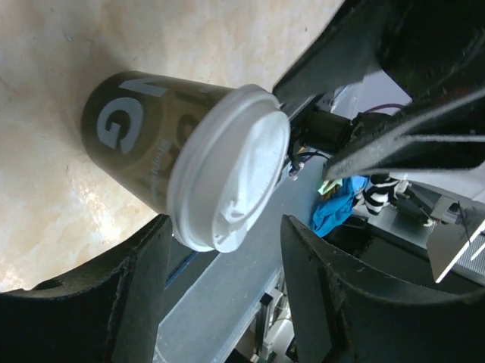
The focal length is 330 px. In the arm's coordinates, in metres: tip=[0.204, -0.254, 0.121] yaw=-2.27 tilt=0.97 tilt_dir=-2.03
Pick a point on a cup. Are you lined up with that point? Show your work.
Cup: pixel (173, 131)
Going straight down, the gripper lands at: (138, 178)
Offset right in the image: about 0.010 m
Offset up in the image: about 0.032 m
Image right, in the arm's axes = (cos(yaw), sin(yaw)) = (cos(-2.27), sin(-2.27)) = (-0.644, -0.765)
Image up, in the arm's axes = (-sin(yaw), cos(yaw)) = (0.765, -0.644)
Move = offset right * image right + offset up * image up = 0.010 * (-0.644, -0.765) + 0.032 * (0.765, -0.644) = (0.018, -0.028) m
Goal = tip + move = (0.204, -0.254) + (0.018, -0.028) = (0.222, -0.282) m
Distance to move = sqrt(0.018^2 + (-0.028)^2) = 0.033 m
Lined up (within 0.02 m)? 0.033 >= 0.02, so no
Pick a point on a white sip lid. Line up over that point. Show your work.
White sip lid: pixel (229, 162)
Going straight down, the gripper lands at: (138, 178)
Offset right in the image: about 0.009 m
Offset up in the image: about 0.028 m
Image right, in the arm's axes = (cos(yaw), sin(yaw)) = (cos(-2.27), sin(-2.27)) = (-0.644, -0.765)
Image up, in the arm's axes = (-sin(yaw), cos(yaw)) = (0.765, -0.644)
Move = offset right * image right + offset up * image up = 0.009 * (-0.644, -0.765) + 0.028 * (0.765, -0.644) = (0.016, -0.025) m
Goal = tip + move = (0.204, -0.254) + (0.016, -0.025) = (0.220, -0.279) m
Distance to move = sqrt(0.016^2 + (-0.025)^2) = 0.030 m
Already lined up (within 0.02 m)? 0.030 >= 0.02, so no
